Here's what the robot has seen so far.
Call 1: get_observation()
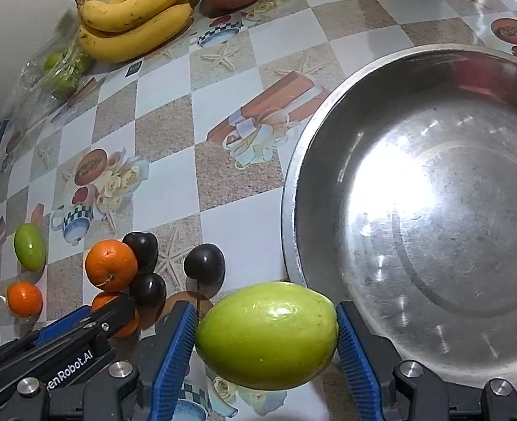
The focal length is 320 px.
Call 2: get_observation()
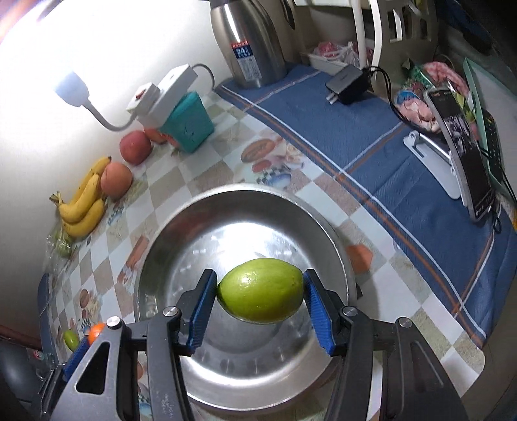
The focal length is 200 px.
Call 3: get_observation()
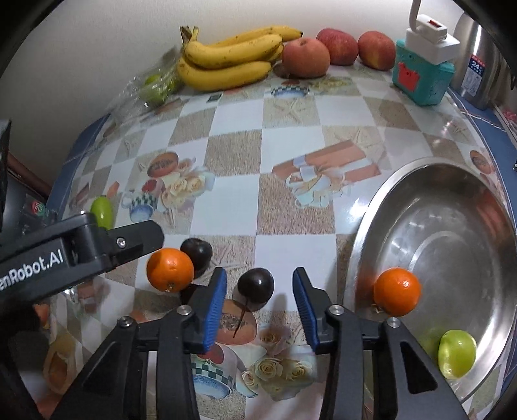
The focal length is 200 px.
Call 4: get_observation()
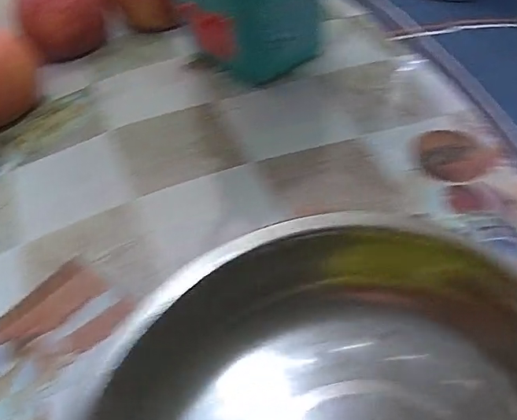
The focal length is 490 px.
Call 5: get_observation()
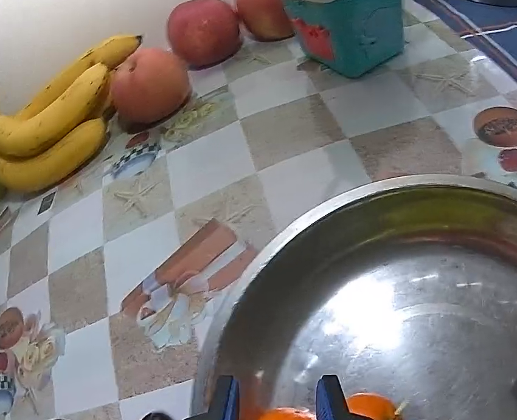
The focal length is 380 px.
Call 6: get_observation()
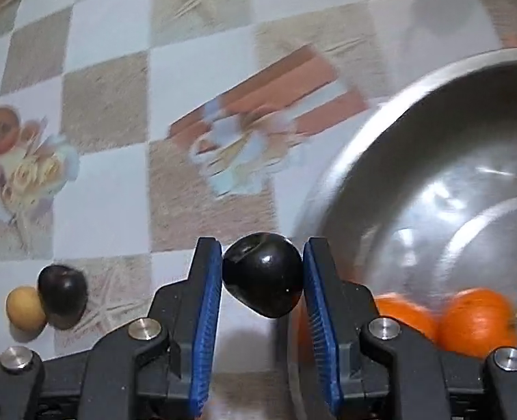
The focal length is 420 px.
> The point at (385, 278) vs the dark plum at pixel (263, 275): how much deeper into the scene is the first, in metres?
I'd say 0.060 m.
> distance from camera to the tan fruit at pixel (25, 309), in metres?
I'd say 0.197 m.
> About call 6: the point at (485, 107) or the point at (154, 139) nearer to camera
The nearer one is the point at (485, 107).
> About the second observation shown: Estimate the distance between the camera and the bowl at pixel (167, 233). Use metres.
Approximately 0.219 m.
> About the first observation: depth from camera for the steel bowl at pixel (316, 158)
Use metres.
It's about 0.183 m away.
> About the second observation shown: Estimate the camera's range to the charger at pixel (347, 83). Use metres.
Looks like 0.227 m.
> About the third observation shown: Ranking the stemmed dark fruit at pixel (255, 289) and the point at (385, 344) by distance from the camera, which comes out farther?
That's the stemmed dark fruit at pixel (255, 289).
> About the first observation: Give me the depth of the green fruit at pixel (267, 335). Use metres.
Estimated at 0.089 m.
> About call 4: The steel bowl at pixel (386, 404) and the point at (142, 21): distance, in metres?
I'd say 0.304 m.
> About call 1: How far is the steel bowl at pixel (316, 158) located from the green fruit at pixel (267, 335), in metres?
That's roughly 0.119 m.
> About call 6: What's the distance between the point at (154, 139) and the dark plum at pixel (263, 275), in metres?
I get 0.130 m.
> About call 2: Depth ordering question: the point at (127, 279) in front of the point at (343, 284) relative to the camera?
no
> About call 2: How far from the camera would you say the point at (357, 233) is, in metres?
Approximately 0.179 m.
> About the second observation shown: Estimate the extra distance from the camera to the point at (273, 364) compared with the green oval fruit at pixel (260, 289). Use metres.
0.061 m more distance.
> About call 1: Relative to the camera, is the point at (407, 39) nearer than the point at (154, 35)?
yes
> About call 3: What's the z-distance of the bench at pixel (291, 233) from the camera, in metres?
It's about 0.159 m away.
